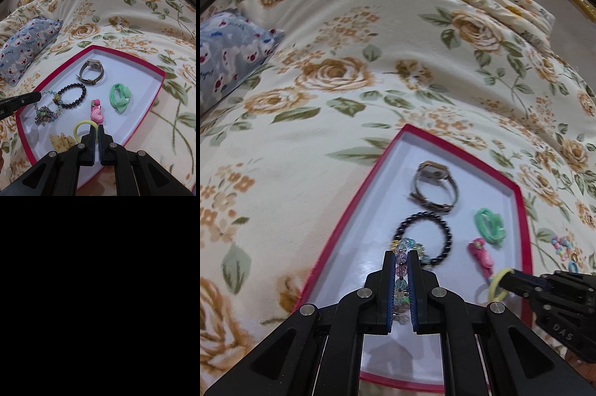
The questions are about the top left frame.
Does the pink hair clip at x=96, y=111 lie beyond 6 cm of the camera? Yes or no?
yes
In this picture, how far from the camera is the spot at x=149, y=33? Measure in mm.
Looks like 290 mm.
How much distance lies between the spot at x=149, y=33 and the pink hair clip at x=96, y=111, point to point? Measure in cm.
Roughly 41.2 cm in a straight line.
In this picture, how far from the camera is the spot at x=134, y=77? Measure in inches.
Approximately 7.1 in.
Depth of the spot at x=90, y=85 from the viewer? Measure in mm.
191 mm from the camera.
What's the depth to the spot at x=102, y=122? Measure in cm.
14.2 cm from the camera.
